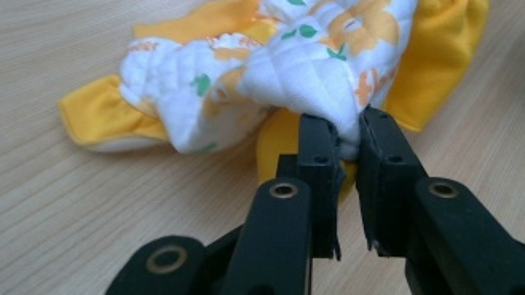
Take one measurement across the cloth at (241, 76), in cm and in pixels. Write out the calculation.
Real size: about 21.9 cm
Edge pixels: (64, 120), (485, 17)
Size in the image = sqrt((485 - 64)^2 + (120 - 17)^2) = 433 px
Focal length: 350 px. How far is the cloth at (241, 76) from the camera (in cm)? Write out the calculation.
Depth = focal length * real size / size in the image = 350 * 21.9 / 433 = 17.7 cm
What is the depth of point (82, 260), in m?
0.15
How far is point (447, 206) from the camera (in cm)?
6.3
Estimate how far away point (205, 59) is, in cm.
19.0
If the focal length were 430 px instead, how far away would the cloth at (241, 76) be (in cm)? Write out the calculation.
Depth = focal length * real size / size in the image = 430 * 21.9 / 433 = 21.7 cm
